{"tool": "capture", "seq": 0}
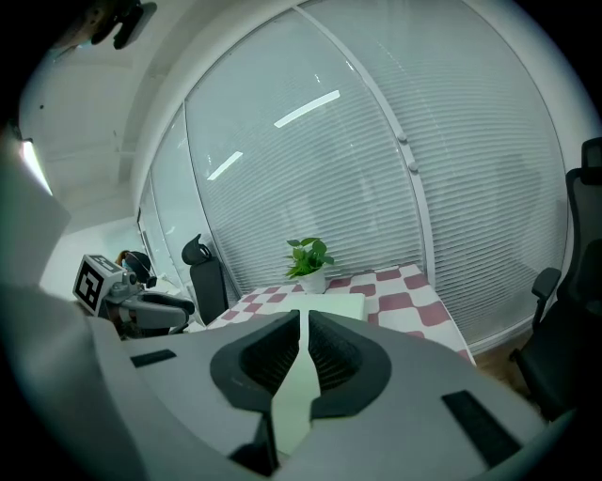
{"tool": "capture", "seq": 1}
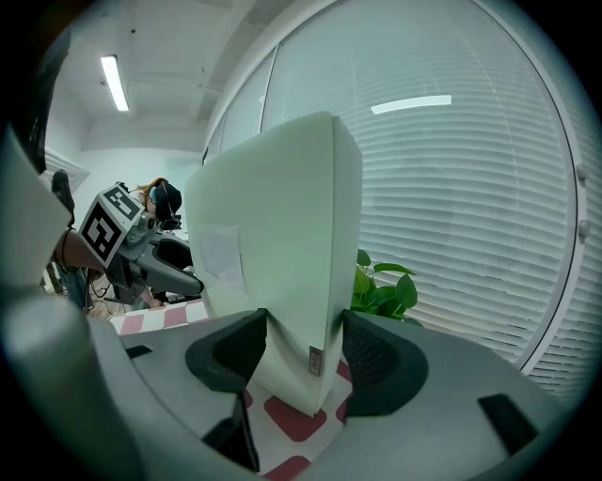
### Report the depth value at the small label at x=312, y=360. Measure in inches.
3

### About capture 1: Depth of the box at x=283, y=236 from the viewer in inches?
3

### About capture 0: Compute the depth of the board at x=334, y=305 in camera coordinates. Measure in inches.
13

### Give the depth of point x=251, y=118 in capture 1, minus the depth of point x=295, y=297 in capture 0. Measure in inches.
14

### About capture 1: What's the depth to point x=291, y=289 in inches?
3

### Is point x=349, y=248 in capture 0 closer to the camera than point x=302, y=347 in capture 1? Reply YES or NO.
NO.

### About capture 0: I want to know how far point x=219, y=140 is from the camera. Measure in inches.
26

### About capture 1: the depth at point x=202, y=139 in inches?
104

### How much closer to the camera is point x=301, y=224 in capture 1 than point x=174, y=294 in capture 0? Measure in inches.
48

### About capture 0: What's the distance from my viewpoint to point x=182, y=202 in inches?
37

